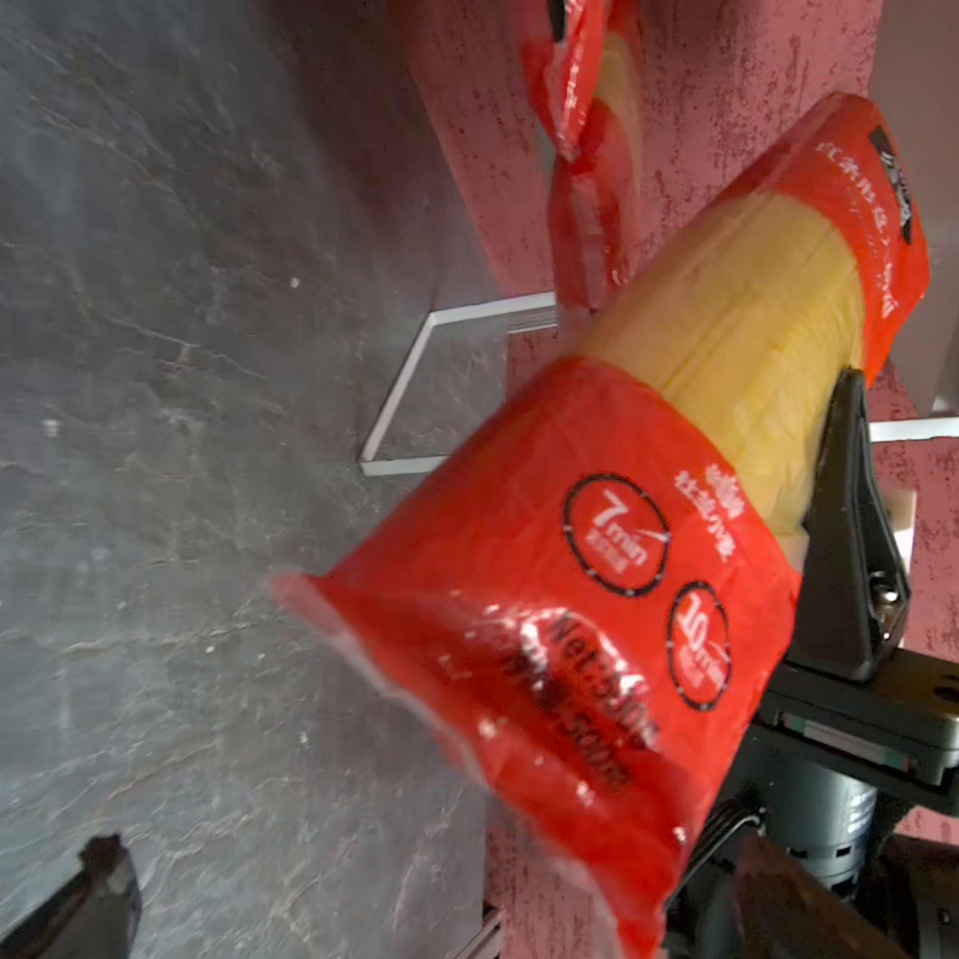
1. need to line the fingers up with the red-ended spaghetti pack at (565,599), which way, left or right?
right
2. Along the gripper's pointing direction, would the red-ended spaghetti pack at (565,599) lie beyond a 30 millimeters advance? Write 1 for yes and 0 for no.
0
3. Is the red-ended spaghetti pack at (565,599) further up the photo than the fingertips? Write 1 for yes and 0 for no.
1
